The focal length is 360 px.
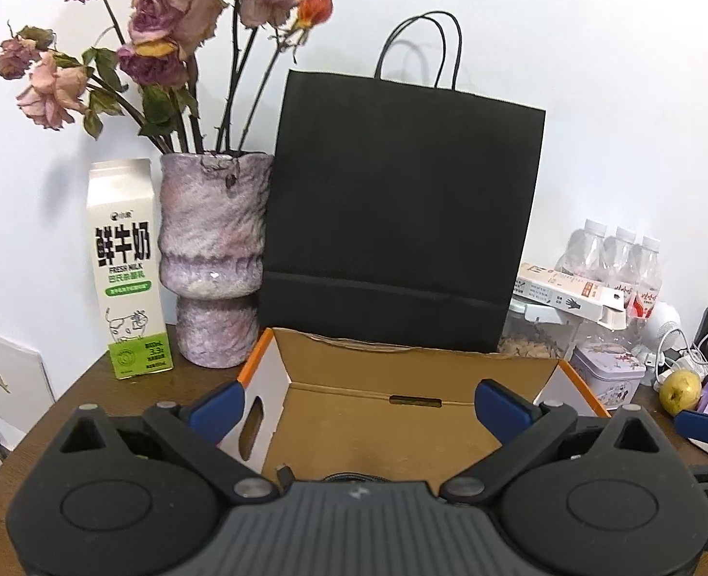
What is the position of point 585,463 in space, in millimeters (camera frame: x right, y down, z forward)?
(48, 36, 57)

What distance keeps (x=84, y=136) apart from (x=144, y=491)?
58.7 centimetres

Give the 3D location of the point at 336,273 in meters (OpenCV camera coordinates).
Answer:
(-0.017, -0.014, 0.353)

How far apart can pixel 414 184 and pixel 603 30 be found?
41.4 centimetres

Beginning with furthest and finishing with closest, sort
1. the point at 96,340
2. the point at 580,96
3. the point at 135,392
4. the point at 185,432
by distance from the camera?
the point at 96,340, the point at 580,96, the point at 135,392, the point at 185,432

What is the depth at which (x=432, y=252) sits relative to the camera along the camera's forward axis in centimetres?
34.1

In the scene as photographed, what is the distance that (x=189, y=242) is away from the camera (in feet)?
1.070

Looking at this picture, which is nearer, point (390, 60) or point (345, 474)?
point (345, 474)

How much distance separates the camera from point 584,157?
1.312 feet

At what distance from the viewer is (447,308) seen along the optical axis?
35.5 cm

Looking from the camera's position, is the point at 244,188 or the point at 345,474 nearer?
the point at 345,474

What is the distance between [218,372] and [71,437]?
0.341 m

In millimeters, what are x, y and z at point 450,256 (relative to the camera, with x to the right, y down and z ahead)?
(93, -31, 340)

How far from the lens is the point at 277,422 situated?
0.324 meters

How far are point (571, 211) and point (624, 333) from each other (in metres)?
0.205

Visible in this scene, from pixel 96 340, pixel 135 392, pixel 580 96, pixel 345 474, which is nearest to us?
pixel 345 474

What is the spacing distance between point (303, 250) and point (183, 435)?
0.280m

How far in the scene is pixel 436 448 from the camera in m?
0.317

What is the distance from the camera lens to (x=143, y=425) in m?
0.081

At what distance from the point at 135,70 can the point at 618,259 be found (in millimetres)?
612

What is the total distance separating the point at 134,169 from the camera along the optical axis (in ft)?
1.013

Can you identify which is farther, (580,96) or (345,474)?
(580,96)

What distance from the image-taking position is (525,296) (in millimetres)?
370
